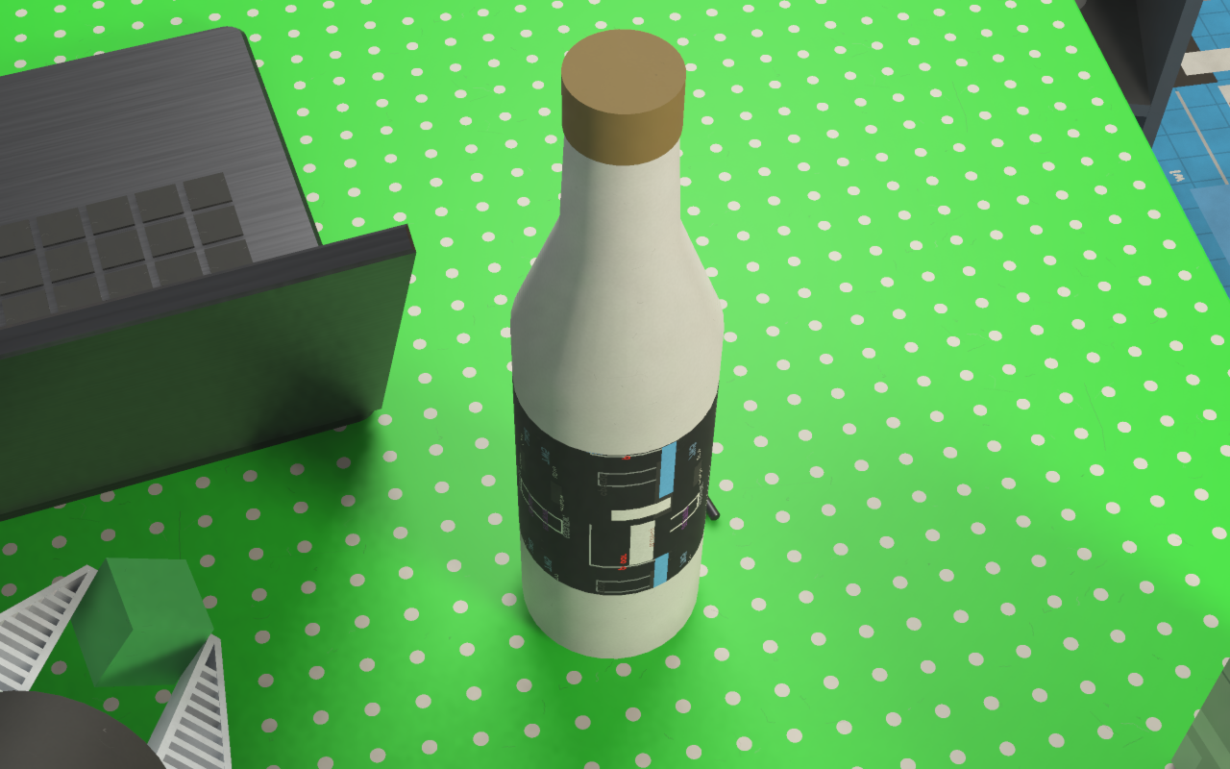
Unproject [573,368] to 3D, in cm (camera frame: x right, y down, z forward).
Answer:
(-1.1, -0.4, 48.6)

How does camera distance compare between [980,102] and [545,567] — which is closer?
[545,567]

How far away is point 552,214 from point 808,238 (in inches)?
4.02

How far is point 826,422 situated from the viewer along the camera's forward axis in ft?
2.162

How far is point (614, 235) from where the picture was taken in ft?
1.500

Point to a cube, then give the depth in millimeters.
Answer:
(140, 622), 482 millimeters

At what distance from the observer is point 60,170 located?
71.4cm

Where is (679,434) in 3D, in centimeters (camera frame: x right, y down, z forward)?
(1.8, 1.4, 50.9)

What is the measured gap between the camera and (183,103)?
0.739 m

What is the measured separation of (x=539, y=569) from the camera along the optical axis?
1.884 feet

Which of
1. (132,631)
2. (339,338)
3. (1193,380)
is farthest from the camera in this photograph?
(1193,380)

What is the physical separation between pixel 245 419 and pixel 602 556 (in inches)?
5.25

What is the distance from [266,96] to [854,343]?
0.861 feet

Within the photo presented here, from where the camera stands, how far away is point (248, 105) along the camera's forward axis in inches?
29.09

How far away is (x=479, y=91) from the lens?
76.3 centimetres

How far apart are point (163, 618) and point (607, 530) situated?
0.131 metres

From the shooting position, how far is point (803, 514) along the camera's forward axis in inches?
24.96

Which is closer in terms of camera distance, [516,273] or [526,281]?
[526,281]
